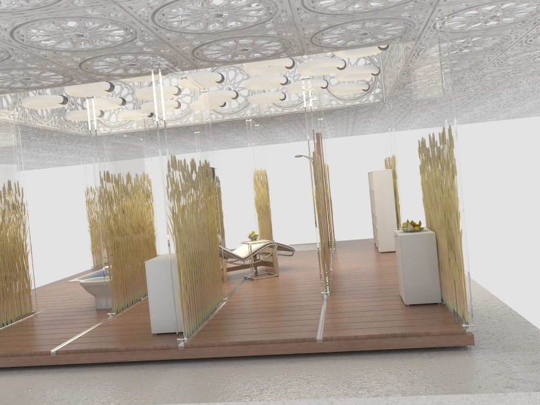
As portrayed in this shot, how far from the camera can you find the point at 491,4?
5049 millimetres

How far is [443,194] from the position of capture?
5051 millimetres

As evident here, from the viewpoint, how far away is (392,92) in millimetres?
9648

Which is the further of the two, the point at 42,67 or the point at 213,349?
the point at 42,67

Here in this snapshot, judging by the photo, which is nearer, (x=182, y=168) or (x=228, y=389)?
(x=228, y=389)

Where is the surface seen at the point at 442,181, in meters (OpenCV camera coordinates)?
(1.55, -0.19, 5.05)

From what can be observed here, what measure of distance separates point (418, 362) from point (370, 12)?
300 cm

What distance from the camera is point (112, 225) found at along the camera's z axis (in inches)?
262

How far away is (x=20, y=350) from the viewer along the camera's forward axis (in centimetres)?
531

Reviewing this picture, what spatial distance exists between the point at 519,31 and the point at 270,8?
3.20 metres

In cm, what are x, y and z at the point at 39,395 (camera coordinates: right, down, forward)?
(-186, 156, 445)

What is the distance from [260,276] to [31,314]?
3.26 meters

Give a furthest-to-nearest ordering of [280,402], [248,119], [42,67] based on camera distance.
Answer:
[248,119] > [42,67] > [280,402]

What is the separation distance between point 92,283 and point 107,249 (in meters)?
0.77

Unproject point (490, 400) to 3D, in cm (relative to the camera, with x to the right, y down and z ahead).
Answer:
(146, 131, 374)

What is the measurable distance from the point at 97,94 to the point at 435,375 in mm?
6531

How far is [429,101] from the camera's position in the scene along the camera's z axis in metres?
5.32

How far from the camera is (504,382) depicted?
3911mm

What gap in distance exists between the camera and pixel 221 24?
4.81 m

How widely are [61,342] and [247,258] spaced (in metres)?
3.96

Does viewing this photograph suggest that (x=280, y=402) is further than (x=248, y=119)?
No

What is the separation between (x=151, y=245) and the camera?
7.90 m

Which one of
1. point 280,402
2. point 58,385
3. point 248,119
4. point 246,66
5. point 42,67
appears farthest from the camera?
point 248,119
